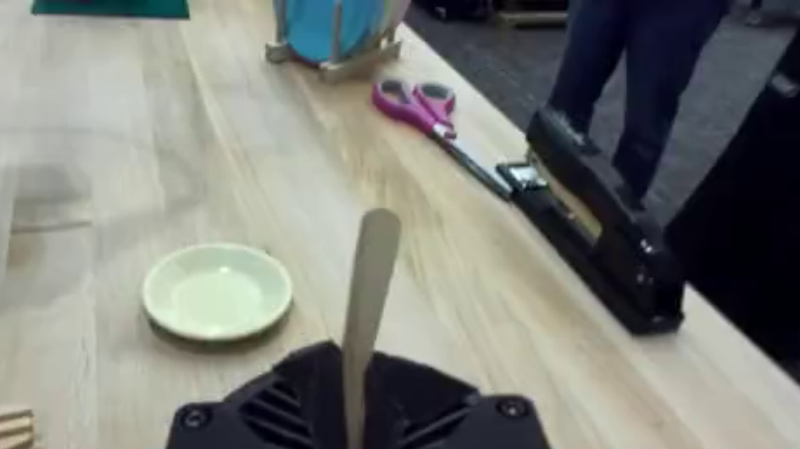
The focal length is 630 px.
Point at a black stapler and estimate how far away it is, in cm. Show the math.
Pixel: (571, 193)
Endpoints: (564, 257), (632, 197)
Span in the image = sqrt((632 - 564)**2 + (257 - 197)**2) = 91 px
Physical span ~ 5.5 cm
Depth = focal length * physical span / span in the image = 630 * 5.5 / 91 = 38.1 cm
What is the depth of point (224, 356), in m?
0.319
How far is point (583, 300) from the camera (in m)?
0.385
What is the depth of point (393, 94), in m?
0.595
